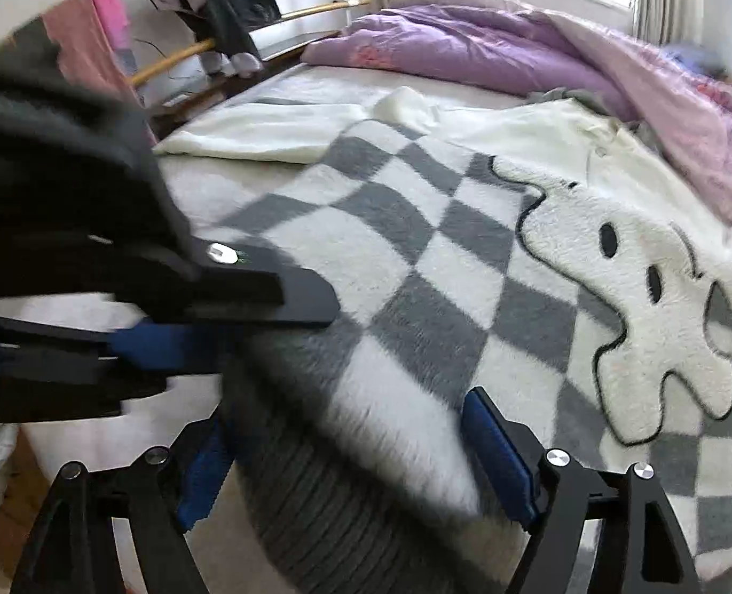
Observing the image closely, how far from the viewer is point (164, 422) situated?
8.53 inches

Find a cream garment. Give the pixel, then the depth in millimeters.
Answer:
(259,134), 455 millimeters

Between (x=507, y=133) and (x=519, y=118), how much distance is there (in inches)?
2.82

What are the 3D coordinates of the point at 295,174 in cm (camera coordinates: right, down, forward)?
(-8.6, -15.3, 38.4)

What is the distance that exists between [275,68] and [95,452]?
5.347 feet

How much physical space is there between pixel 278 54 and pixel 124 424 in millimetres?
1695

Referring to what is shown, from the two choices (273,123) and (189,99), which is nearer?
(273,123)

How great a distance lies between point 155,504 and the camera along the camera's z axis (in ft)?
0.179

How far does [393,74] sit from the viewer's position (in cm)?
65.6

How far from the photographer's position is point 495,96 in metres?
0.553

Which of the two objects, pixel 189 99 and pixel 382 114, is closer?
pixel 382 114

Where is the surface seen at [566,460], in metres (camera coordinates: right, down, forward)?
(0.056, 0.045, 0.071)

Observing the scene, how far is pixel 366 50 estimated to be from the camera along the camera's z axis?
0.656m

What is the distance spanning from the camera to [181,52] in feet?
3.097

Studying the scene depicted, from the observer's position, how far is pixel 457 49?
583 mm

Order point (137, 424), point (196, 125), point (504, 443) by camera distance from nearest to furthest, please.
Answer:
point (504, 443) < point (137, 424) < point (196, 125)

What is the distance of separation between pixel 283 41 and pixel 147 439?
7.175ft

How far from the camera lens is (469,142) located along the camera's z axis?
361 millimetres
